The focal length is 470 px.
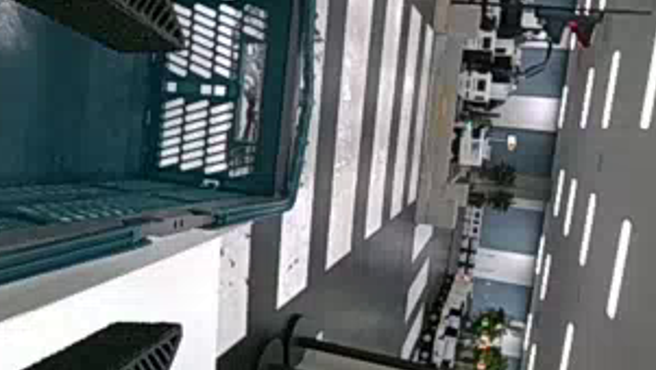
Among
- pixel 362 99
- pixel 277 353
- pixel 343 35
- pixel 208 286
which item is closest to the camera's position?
pixel 208 286

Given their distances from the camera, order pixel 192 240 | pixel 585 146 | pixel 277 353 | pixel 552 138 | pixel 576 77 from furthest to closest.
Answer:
pixel 552 138 > pixel 576 77 > pixel 585 146 > pixel 277 353 > pixel 192 240

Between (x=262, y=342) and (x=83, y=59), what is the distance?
7.714 feet

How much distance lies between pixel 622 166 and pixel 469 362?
554.5cm

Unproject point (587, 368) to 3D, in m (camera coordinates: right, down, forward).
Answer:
(3.681, 2.619, 6.412)

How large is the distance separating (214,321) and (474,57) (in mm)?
8982

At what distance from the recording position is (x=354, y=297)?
4.152 metres

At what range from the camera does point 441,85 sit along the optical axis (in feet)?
22.380

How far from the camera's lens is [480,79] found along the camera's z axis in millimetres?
8684

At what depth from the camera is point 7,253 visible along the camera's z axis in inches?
7.43

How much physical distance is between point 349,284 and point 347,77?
173.0 cm

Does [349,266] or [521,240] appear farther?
[521,240]

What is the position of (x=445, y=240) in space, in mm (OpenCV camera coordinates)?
(2877, 1355, 11333)

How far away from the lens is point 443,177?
293.24 inches

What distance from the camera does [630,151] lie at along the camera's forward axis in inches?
233.12

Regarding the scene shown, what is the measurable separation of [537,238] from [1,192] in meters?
15.444

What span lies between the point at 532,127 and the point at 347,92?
1228.8 centimetres

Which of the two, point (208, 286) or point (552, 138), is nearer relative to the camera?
point (208, 286)

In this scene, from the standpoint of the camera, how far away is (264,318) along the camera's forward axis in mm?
2517

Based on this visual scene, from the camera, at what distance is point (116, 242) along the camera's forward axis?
23.3 centimetres

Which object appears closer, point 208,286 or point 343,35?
point 208,286

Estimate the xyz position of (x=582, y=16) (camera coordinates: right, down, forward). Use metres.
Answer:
(3.076, -2.041, 5.474)

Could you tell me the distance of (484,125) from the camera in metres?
9.318
